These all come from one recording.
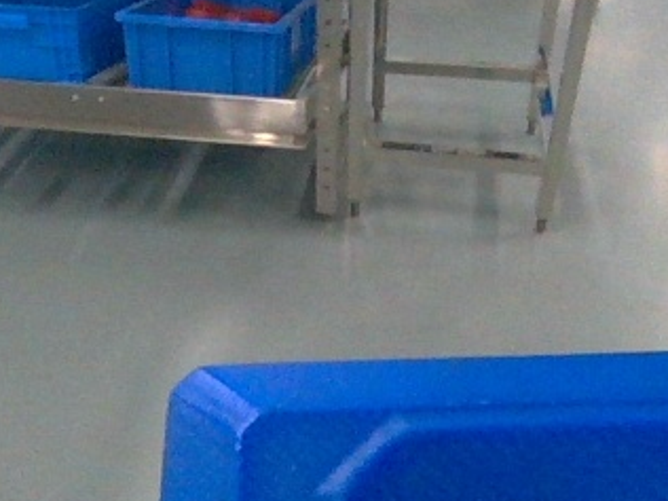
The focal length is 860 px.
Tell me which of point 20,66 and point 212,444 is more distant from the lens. point 20,66
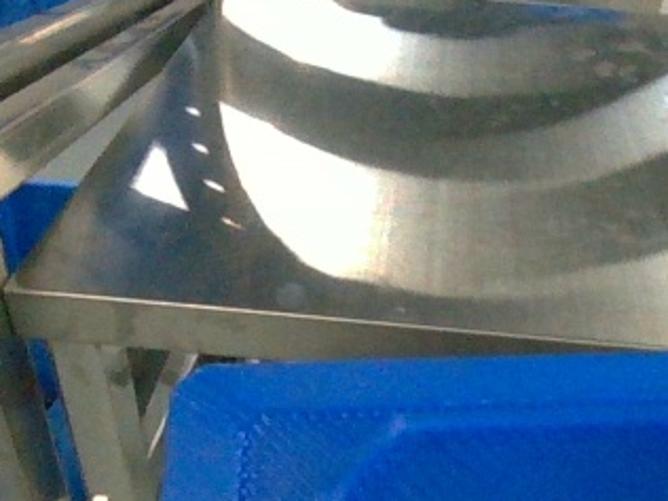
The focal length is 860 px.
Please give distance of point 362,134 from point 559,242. 0.21 m
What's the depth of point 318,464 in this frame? 0.07 m
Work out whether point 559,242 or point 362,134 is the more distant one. point 362,134
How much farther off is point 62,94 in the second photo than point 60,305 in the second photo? 0.11 m
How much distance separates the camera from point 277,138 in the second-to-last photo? 1.88 m
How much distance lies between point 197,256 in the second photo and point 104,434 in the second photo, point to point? 0.14 m
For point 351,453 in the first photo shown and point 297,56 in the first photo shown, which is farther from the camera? point 297,56 in the first photo shown
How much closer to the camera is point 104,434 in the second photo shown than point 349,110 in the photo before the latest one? 1.44 m
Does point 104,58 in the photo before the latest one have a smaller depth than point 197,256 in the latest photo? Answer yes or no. no
